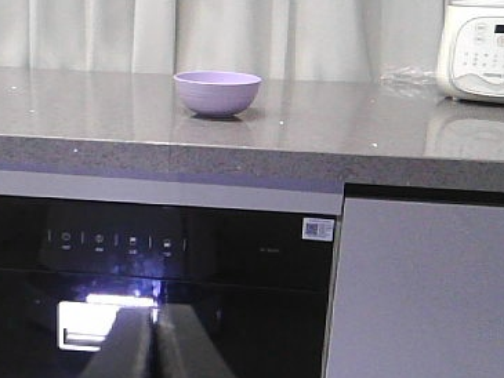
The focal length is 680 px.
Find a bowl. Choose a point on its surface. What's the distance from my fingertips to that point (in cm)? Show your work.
Where the fingertips would meet: pixel (155, 355), depth ~ 12.0 cm
Bowl: pixel (210, 93), depth ~ 98.5 cm
Forward = object depth - fingertip depth = 98.5 - 12.0 = 86.5 cm
Right of the fingertips ~ 7.9 cm
Down from the fingertips ~ -16.3 cm
Distance = sqrt(forward**2 + right**2 + down**2) = sqrt(86.5**2 + 7.9**2 + (-16.3)**2) = 88.4 cm
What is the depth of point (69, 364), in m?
0.997
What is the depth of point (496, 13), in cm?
112.5
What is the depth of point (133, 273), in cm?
94.3
